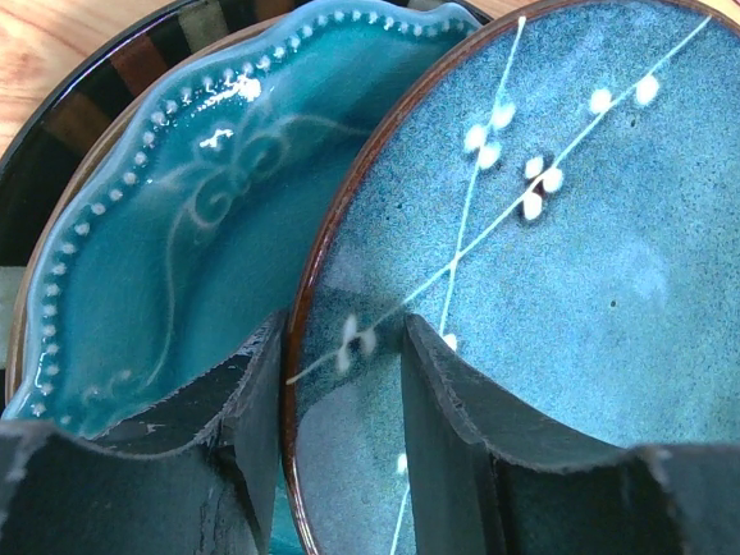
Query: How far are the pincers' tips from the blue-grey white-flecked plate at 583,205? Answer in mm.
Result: around 83 millimetres
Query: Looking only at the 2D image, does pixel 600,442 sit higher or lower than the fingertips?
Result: lower
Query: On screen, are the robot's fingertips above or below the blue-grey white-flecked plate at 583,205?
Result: below
